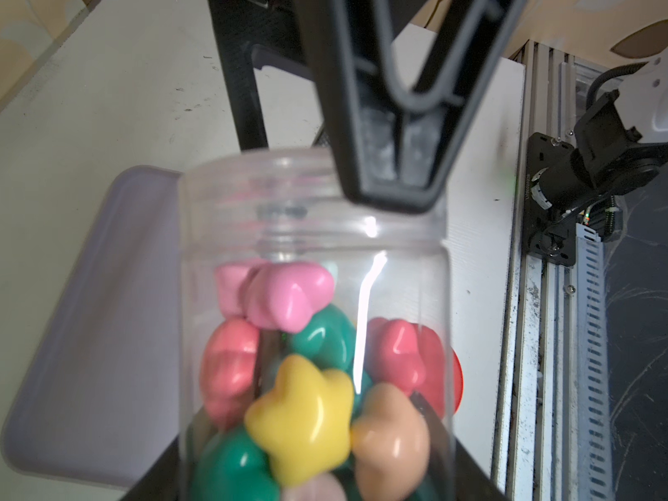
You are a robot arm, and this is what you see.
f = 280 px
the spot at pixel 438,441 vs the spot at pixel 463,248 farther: The spot at pixel 463,248
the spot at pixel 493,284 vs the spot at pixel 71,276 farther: The spot at pixel 493,284
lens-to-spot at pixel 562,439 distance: 327 mm
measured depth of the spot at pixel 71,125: 352 mm
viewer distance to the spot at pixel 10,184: 317 mm
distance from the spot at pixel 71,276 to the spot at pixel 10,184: 147 mm
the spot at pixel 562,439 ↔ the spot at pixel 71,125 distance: 699 mm
